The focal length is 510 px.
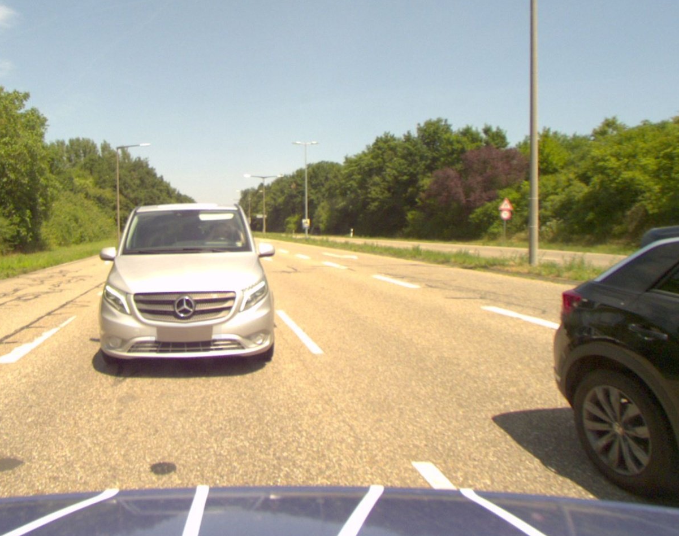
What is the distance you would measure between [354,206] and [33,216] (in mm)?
50956

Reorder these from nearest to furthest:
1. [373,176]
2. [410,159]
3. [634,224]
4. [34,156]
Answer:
1. [34,156]
2. [634,224]
3. [410,159]
4. [373,176]

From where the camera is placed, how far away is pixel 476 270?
57.9 feet

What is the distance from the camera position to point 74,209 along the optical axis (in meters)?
45.9

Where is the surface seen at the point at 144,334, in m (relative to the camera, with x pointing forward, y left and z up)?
(4.71, 1.89, -0.65)

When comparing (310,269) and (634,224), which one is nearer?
(310,269)

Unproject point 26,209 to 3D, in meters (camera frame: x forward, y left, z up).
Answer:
(28.01, 19.33, 3.53)

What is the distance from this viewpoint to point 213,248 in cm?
703

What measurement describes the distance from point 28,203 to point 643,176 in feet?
120

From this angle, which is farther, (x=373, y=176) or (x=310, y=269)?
(x=373, y=176)

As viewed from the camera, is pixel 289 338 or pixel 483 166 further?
pixel 483 166

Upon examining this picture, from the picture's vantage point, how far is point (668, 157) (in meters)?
30.3

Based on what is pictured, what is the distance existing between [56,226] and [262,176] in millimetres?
39609

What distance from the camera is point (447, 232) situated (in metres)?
53.8

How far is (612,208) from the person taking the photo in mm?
36987

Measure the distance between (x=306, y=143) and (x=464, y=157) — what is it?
14.1 metres

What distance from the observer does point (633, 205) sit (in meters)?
35.1

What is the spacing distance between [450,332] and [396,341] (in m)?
1.05

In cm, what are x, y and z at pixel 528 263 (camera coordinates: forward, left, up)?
(1782, -536, 21)

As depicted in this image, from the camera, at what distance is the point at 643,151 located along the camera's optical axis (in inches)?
1375

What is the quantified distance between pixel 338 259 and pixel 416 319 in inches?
594

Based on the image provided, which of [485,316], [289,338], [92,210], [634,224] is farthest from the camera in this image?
[92,210]

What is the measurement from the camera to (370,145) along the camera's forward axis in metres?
72.9
